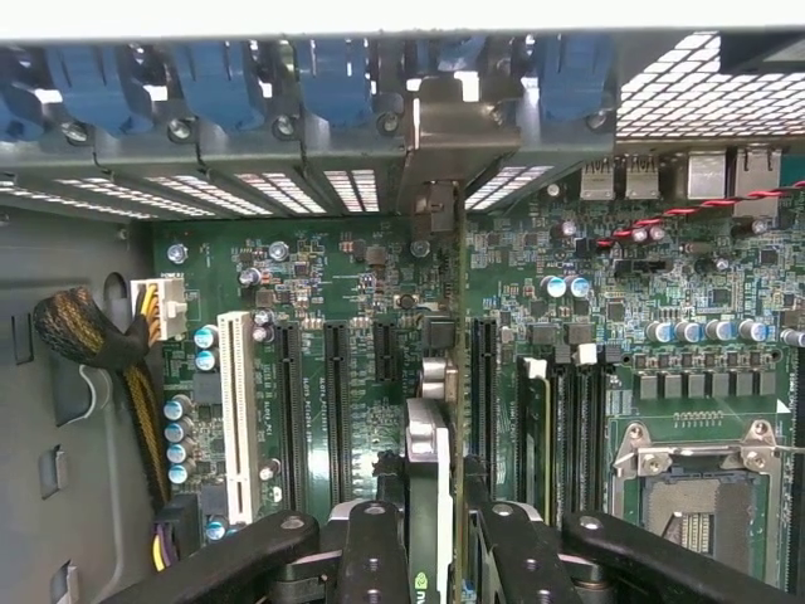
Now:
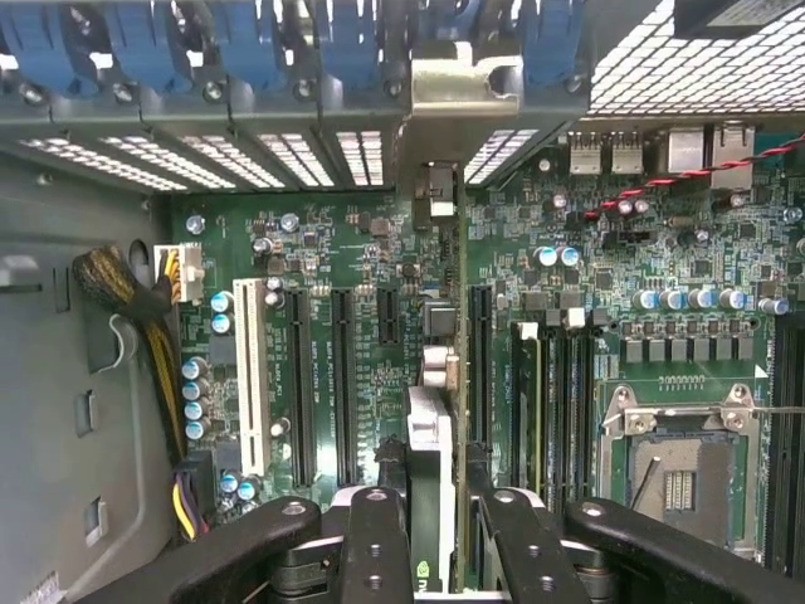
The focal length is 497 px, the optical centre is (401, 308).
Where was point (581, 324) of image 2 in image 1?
[593, 361]
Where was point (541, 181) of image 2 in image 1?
[549, 206]
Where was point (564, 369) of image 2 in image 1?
[573, 406]
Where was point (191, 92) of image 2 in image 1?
[153, 131]
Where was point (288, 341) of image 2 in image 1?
[278, 378]
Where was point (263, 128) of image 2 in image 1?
[240, 169]
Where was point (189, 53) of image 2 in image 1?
[148, 87]
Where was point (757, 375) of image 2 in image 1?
[779, 410]
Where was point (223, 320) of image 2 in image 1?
[207, 356]
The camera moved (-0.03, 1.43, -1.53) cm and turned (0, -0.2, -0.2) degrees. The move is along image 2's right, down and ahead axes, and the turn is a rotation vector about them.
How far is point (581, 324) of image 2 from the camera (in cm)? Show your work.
Same point in image 1: (593, 361)
Lens distortion: small
With the camera's turn undone = (593, 361) rotated by (0, 0.2, 0.2) degrees = (595, 362)
Parallax in y = 362 - 324 = 38 px
Pixels from centre = 362 - 308 = 54 px
Depth = (focal length * move down - pixels from centre * move ahead) / parallax = (497 * 1.43 - 54 * (-1.53)) / 38 = (710.71 - (-82.62)) / 38 = 793.33 / 38 = 20.9 cm
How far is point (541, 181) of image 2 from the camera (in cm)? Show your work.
Same point in image 1: (549, 206)
Lens distortion: small
With the camera's turn undone = (549, 206) rotated by (0, 0.2, 0.2) degrees = (551, 206)
Parallax in y = 206 - 181 = 25 px
Pixels from centre = 206 - 308 = -102 px
Depth = (focal length * move down - pixels from centre * move ahead) / parallax = (497 * 1.43 - (-102) * (-1.53)) / 25 = (710.71 - 156.06) / 25 = 554.65 / 25 = 22.2 cm
